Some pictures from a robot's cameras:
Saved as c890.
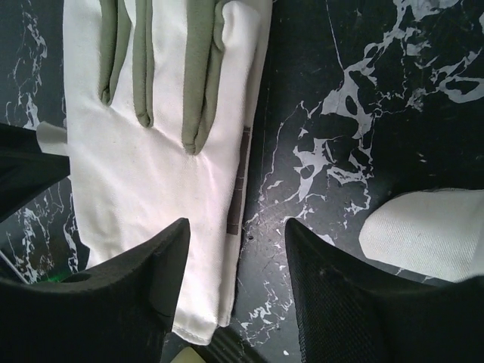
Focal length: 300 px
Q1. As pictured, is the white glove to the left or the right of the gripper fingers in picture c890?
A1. Left

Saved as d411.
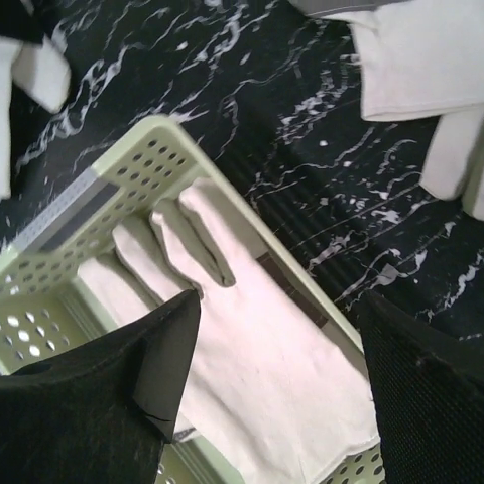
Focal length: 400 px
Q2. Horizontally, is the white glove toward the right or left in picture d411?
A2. Right

